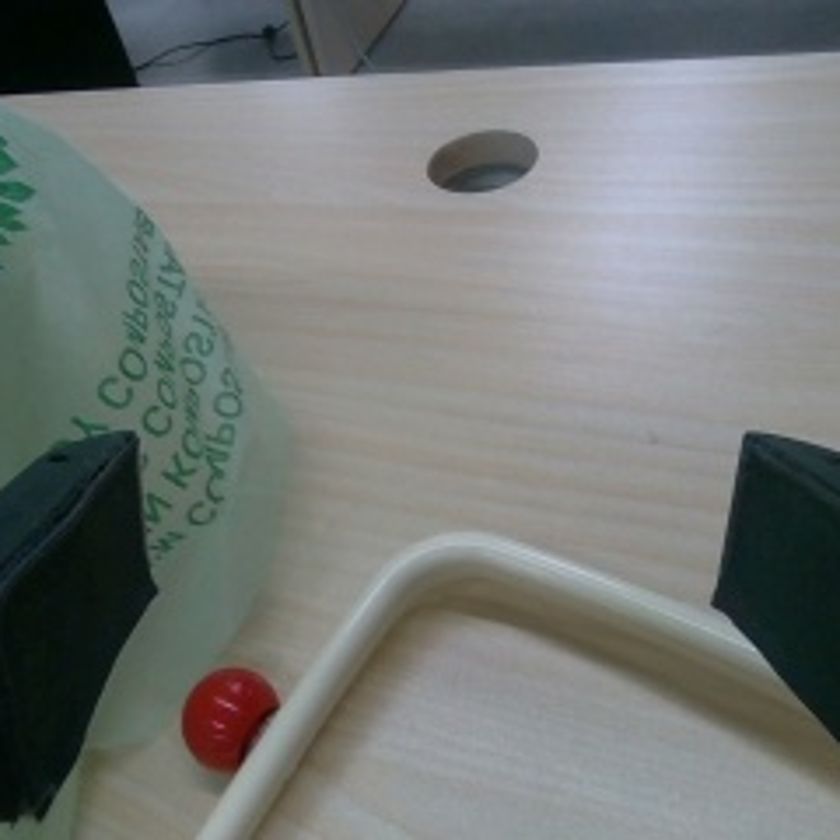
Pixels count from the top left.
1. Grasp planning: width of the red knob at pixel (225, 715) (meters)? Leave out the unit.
0.020
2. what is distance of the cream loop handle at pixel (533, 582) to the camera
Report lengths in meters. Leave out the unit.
0.208
